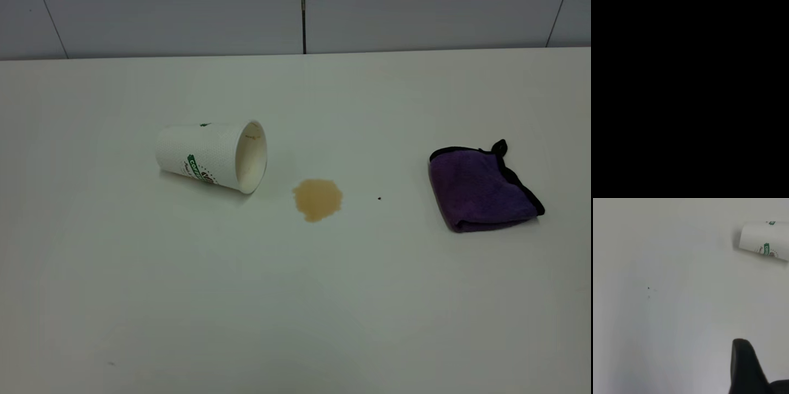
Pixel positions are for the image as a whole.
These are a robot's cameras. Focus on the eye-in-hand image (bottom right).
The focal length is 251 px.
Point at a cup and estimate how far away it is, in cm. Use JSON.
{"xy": [769, 240], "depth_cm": 51.7}
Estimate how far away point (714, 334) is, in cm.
50.9
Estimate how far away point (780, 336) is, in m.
0.510
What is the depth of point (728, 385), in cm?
47.4
